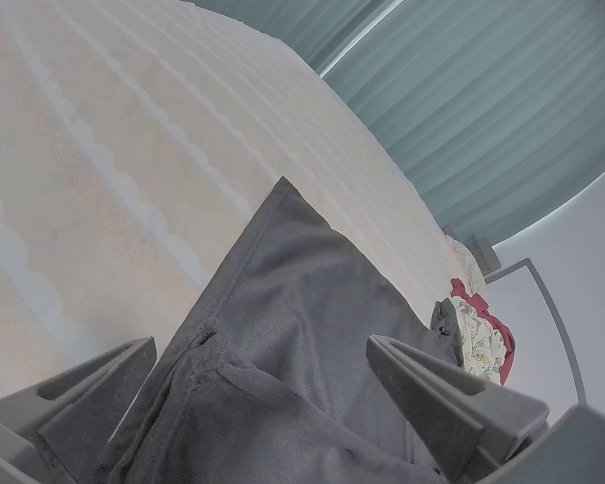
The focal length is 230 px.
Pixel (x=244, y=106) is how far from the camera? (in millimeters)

The camera is 286 millimeters from pixel (x=244, y=106).

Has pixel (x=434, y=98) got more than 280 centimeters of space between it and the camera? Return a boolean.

False

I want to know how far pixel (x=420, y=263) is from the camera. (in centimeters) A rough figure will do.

Somewhere near 57 centimeters.

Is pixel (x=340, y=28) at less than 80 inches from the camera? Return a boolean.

True

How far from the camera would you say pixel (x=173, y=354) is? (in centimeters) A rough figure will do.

10 centimeters from the camera.

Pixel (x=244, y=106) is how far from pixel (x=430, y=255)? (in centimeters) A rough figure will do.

Somewhere around 70 centimeters.

